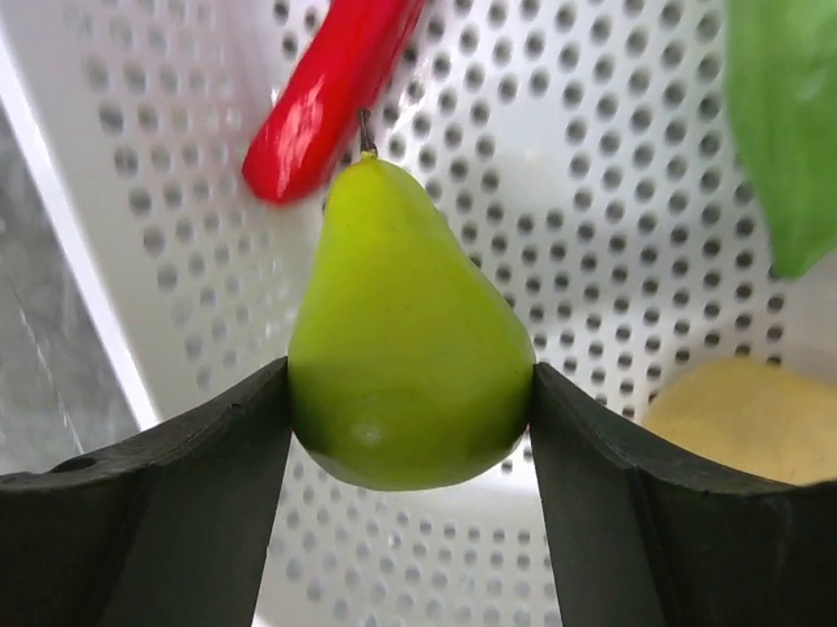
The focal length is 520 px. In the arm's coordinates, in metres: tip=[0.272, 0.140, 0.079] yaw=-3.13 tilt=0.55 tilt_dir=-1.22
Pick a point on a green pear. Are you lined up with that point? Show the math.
Green pear: at (411, 358)
Going straight down, the gripper lands at: (410, 374)
Offset right in the picture ≈ 0.006 m
Offset up in the picture ≈ 0.016 m
Picture right, in the arm's axes = (cos(yaw), sin(yaw)) = (cos(-3.13), sin(-3.13)) = (-1.000, -0.012)
Picture up, in the arm's axes = (-sin(yaw), cos(yaw)) = (0.012, -1.000)
Move = offset right · picture right + offset up · picture up = 0.006 · (-1.000, -0.012) + 0.016 · (0.012, -1.000) = (-0.006, -0.016) m
Target = tip + move = (0.272, 0.140) + (-0.006, -0.016) = (0.266, 0.124) m
Length of the move = √((-0.006)² + (-0.016)²) = 0.017 m
Lined up (within 0.02 m)? 0.017 < 0.02, so yes
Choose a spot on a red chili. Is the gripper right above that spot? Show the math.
Red chili: at (341, 75)
Going straight down, the gripper lands at: (410, 374)
Offset right in the picture ≈ -0.030 m
Offset up in the picture ≈ 0.082 m
Picture right, in the arm's axes = (cos(yaw), sin(yaw)) = (cos(-3.13), sin(-3.13)) = (-1.000, -0.012)
Picture up, in the arm's axes = (-sin(yaw), cos(yaw)) = (0.012, -1.000)
Move = offset right · picture right + offset up · picture up = -0.030 · (-1.000, -0.012) + 0.082 · (0.012, -1.000) = (0.031, -0.082) m
Target = tip + move = (0.272, 0.140) + (0.031, -0.082) = (0.303, 0.058) m
Length of the move = √(0.031² + (-0.082)²) = 0.088 m
Lined up (within 0.02 m)? 0.088 ≥ 0.02, so no
